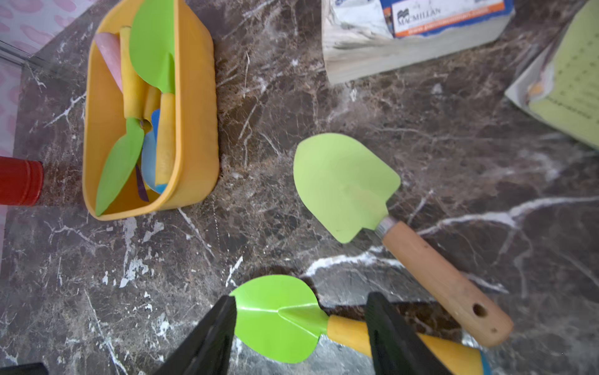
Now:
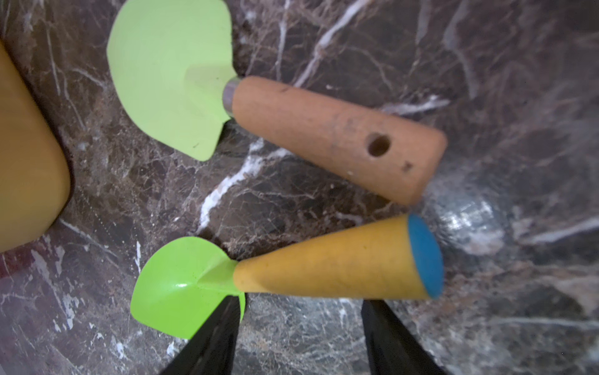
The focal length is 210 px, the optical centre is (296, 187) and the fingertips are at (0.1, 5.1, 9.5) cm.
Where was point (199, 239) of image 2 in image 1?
[304, 284]
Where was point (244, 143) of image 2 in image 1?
[367, 243]
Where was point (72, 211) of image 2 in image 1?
[195, 207]
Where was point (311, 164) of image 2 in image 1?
[419, 286]
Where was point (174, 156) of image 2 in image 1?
[310, 222]
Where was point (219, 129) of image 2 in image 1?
[358, 230]
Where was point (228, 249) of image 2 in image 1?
[320, 300]
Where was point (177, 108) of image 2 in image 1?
[335, 203]
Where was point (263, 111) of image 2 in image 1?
[410, 251]
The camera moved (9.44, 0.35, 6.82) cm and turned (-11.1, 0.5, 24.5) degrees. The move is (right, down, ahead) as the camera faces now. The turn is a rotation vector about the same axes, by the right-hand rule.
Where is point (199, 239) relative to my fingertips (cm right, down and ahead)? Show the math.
Same point in image 1: (304, 284)
Lens distortion: small
Without the rotation = (304, 284) rotated by (11.1, -0.5, -24.5) degrees = (331, 229)
Disparity in x = 331 - 199 = 132 px
Pixels from centre = 331 - 296 = 35 px
Depth = (focal length * move right - pixels from centre * move ahead) / disparity = (210 * 9.44 - 35 * 6.82) / 132 = (1982.4 - 238.7) / 132 = 1743.7 / 132 = 13.2 cm
Right of the camera: about -6.1 cm
Down from the camera: about 3.0 cm
Offset = (right, down, depth) - fingertips = (-6.1, 3.0, 13.2) - (0.1, 5.1, 9.5) = (-6.2, -2.1, 3.7) cm
Between the fingers? no
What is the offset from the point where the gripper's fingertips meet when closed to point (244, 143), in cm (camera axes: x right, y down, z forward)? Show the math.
Same point in image 1: (367, 243)
Lens distortion: small
Without the rotation = (367, 243) rotated by (11.1, -0.5, -24.5) degrees = (372, 169)
Disparity in x = 372 - 244 = 128 px
Pixels from centre = 372 - 296 = 76 px
Depth = (focal length * move right - pixels from centre * move ahead) / disparity = (210 * 9.44 - 76 * 6.82) / 128 = (1982.4 - 518.32) / 128 = 1464.08 / 128 = 11.4 cm
Right of the camera: about -2.9 cm
Down from the camera: about -2.2 cm
Offset = (right, down, depth) - fingertips = (-2.9, -2.2, 11.4) - (0.1, 5.1, 9.5) = (-3.0, -7.3, 1.9) cm
Between the fingers? no
